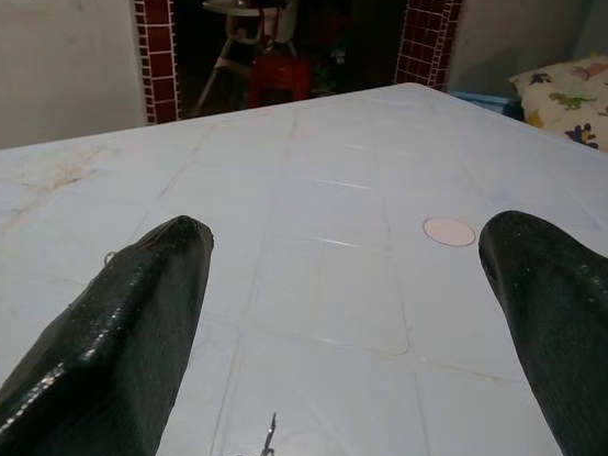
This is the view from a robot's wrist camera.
**Which of the surface at [154, 84] and the surface at [233, 144] is at the greater distance from the camera?**
surface at [154, 84]

**Which of the surface at [156, 259] and the surface at [83, 196] is the camera farther from?**
surface at [83, 196]

**What is the distance between the camera and the surface at [29, 212], in metres? No need to be exact.**
0.41

**How far away from the viewer does the surface at [241, 236] sit, in metres? No need to be exact.**
0.40

**What is the depth value of the surface at [96, 247], in metres? No need to be exact.**
0.38

